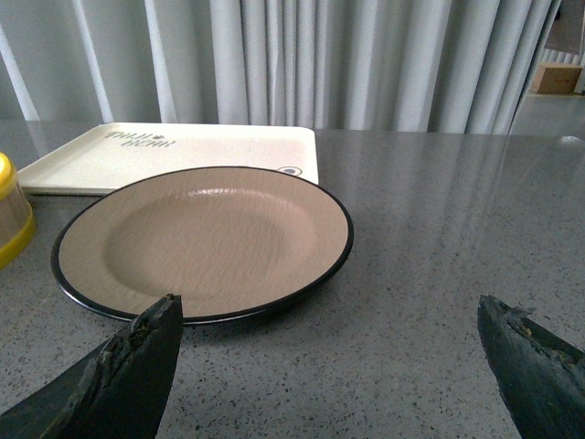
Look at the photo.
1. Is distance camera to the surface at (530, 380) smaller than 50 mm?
no
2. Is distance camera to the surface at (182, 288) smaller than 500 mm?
yes
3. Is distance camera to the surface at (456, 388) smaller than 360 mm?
yes
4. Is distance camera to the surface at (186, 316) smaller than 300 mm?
yes
